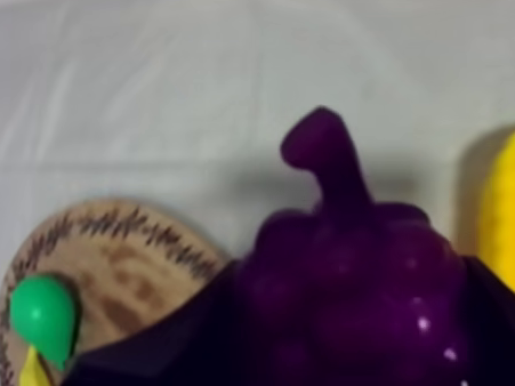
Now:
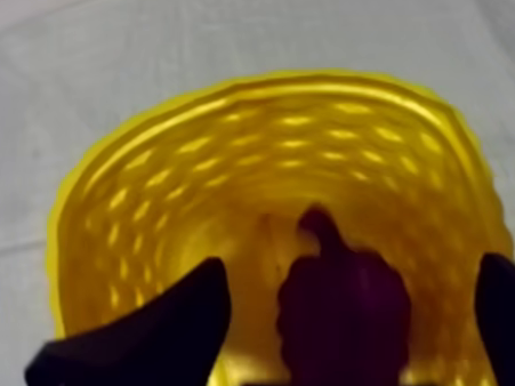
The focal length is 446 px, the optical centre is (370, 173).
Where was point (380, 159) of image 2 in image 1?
out of view
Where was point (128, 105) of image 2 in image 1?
[453, 76]
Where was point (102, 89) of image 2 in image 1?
[429, 56]
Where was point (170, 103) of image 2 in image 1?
out of view
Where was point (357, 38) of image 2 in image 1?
out of view
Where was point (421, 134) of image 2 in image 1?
out of view
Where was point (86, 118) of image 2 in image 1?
[416, 75]
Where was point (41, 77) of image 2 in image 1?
[368, 26]
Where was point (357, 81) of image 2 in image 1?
out of view
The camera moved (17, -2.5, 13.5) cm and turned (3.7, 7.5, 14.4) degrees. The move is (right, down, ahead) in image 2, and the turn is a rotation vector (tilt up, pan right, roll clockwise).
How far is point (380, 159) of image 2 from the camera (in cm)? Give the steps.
Match in image 1: out of view, so can't triangulate
Estimated depth ≈ 23.1 cm
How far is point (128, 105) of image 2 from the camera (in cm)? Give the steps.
Match in image 1: (453, 76)
Lens distortion: too large to triangulate
Estimated depth ≈ 27.1 cm
